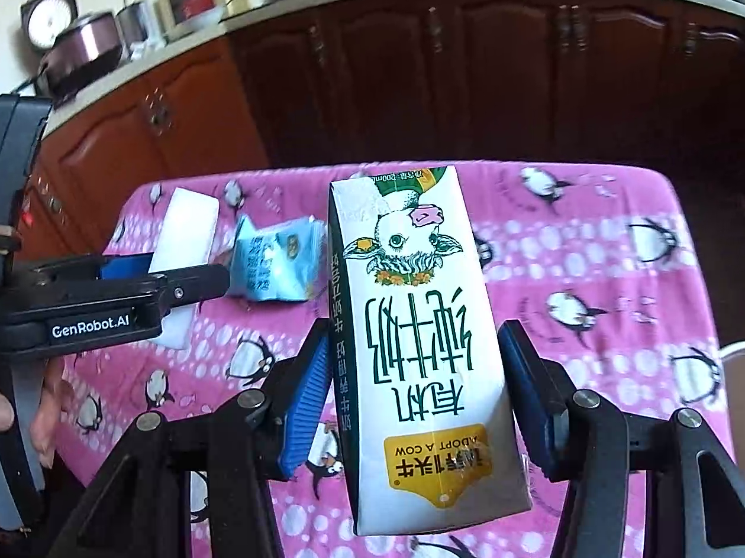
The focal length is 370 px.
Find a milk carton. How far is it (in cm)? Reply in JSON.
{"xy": [422, 405], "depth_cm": 9.1}
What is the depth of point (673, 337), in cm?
23.7
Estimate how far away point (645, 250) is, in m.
0.30
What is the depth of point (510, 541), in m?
0.16
